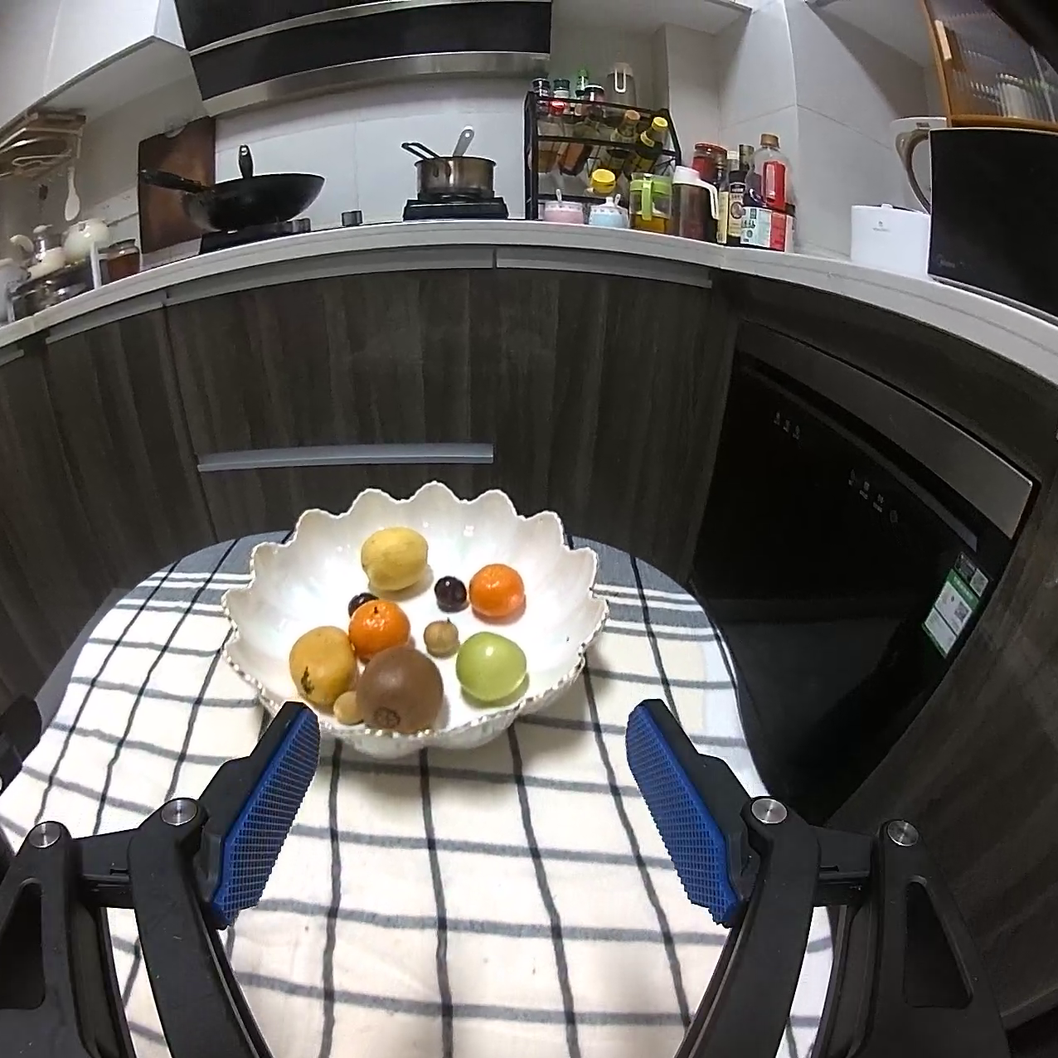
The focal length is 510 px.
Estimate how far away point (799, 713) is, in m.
0.562
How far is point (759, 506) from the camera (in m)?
0.687
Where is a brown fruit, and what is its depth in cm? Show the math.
Location: (402, 690)
Edges: (356, 689), (443, 689)
Apparent span = 443 - 356 = 87 px
True span ≈ 5.5 cm
Distance from the camera = focal length · true span / apparent span = 510 · 5.5 / 87 = 32.2 cm
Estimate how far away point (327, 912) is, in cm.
23.2
